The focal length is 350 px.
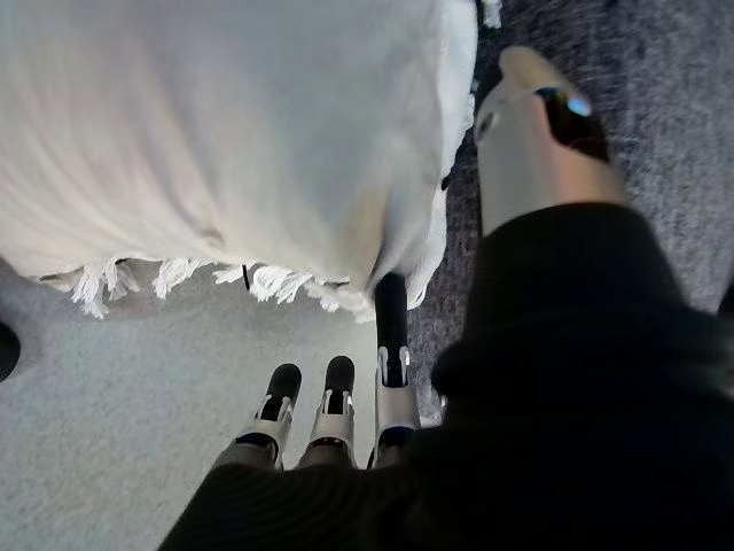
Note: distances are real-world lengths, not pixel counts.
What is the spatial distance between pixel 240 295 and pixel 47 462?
8.47 inches

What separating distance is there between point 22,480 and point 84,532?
7.5 centimetres

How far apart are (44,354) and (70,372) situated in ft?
0.084

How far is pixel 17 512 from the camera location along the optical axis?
11.21 inches

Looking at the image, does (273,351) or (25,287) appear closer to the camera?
(25,287)

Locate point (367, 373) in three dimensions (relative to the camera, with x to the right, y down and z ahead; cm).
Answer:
(1.4, 14.2, 52.5)

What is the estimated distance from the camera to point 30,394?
29.0cm

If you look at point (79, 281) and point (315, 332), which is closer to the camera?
point (79, 281)

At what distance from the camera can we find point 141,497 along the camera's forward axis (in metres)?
0.345

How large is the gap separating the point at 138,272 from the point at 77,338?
0.074 m

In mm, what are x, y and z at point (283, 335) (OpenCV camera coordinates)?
(-94, 71, 439)

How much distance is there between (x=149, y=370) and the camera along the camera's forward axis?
0.348 metres

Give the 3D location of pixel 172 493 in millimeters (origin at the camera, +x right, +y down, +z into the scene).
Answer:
(-192, 221, 363)

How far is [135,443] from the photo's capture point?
34.1 cm

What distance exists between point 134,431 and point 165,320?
10.8cm

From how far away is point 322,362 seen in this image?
0.476m

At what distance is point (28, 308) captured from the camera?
0.948 ft

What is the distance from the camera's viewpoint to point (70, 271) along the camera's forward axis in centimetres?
29.0

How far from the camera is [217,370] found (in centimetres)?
39.1

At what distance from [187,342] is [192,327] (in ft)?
0.053
